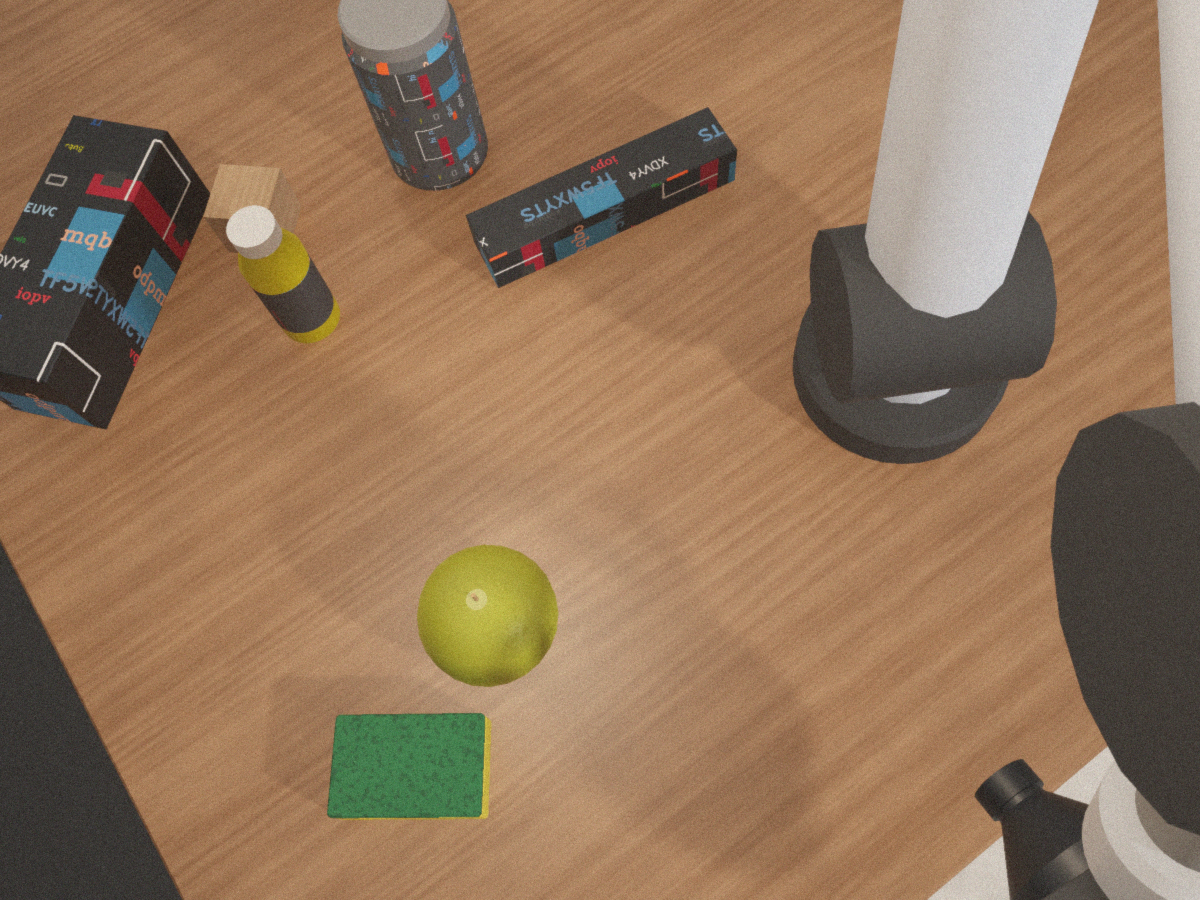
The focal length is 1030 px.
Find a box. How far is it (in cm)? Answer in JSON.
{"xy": [603, 196], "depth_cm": 70.9}
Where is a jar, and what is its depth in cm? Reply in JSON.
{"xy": [416, 88], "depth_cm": 66.0}
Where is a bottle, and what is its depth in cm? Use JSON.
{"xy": [283, 275], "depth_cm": 64.9}
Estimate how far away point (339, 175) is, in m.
0.776
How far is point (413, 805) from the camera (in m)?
0.576
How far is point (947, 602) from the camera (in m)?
0.625
